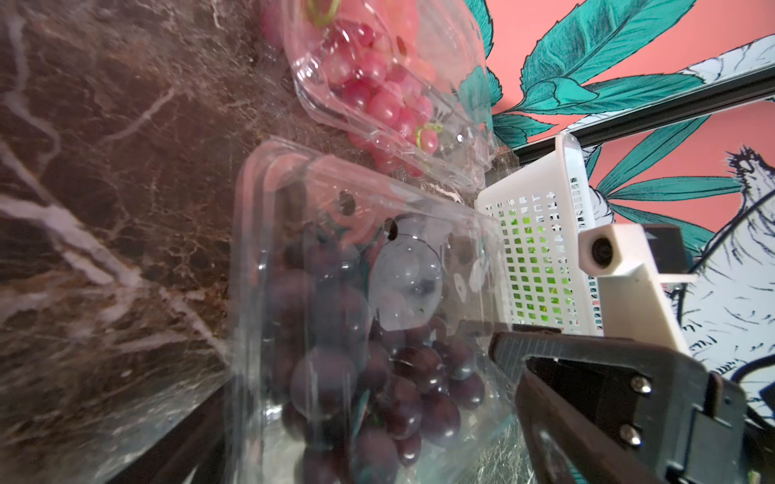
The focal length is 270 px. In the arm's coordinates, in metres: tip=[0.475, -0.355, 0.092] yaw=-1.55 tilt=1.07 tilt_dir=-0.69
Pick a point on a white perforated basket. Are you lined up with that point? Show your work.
White perforated basket: at (541, 234)
Where the gripper would land if lowered straight down: (278, 364)
Offset right in the picture ≈ 0.236 m
Offset up in the picture ≈ 0.095 m
Picture right, in the arm's axes = (cos(yaw), sin(yaw)) = (cos(-1.55), sin(-1.55)) = (0.021, -1.000)
Picture up, in the arm's axes = (-sin(yaw), cos(yaw)) = (1.000, 0.021)
Move = offset right · picture right + offset up · picture up = 0.236 · (0.021, -1.000) + 0.095 · (1.000, 0.021) = (0.100, -0.234) m
New position = tip + move = (0.475, -0.355) + (0.100, -0.234) = (0.575, -0.589) m
Distance to move = √(0.100² + (-0.234)²) = 0.254 m
Lined up (within 0.02 m)? 0.254 ≥ 0.02, so no
